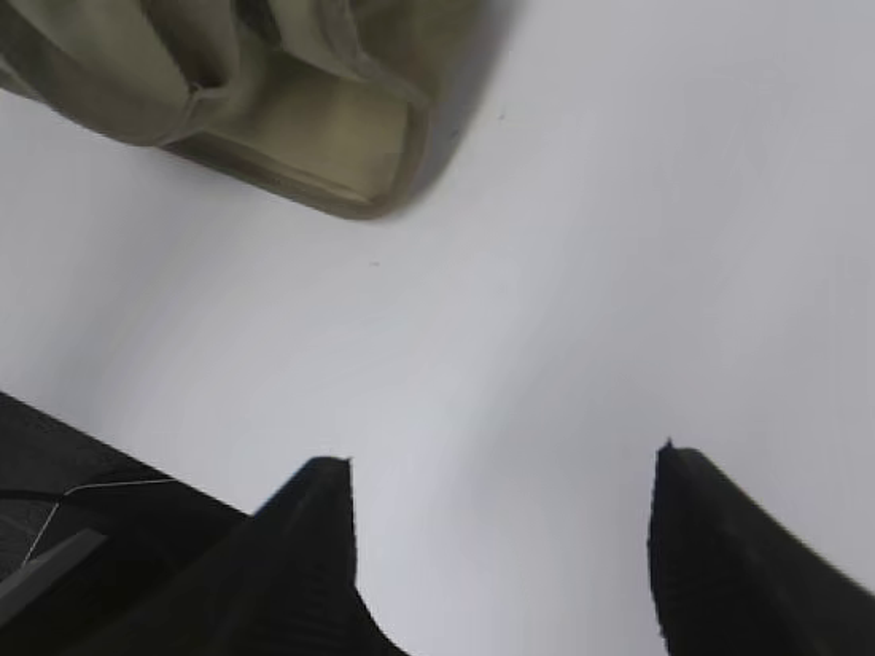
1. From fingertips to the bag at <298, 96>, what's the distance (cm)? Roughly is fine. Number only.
29
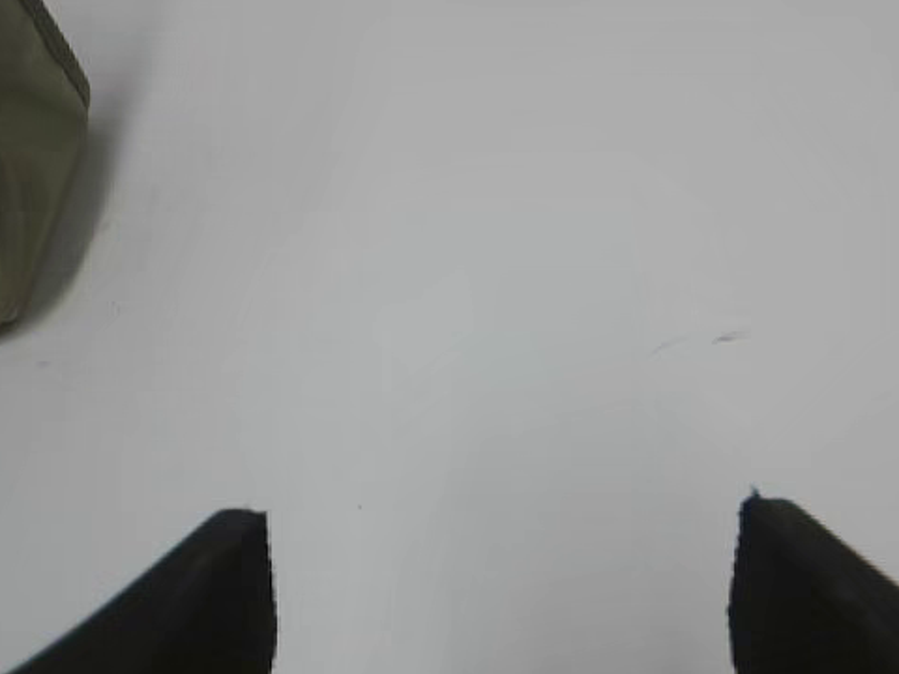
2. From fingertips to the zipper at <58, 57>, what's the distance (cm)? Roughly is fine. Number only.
37
